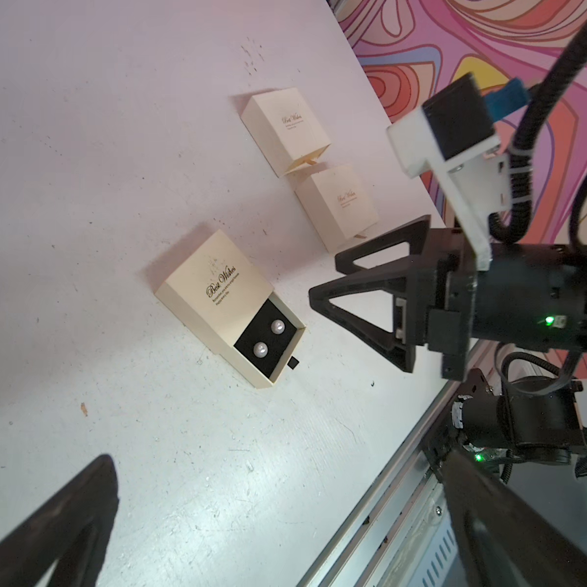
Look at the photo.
**Question:** Tell me if the tool tip is pointed at the box at pixel x=289, y=135 with no more than 3 cm of miss.
**Answer:** No.

**Question:** By how much should the gripper move forward to bring its tips level with the box at pixel x=289, y=135?
**Answer:** 39.1 cm.

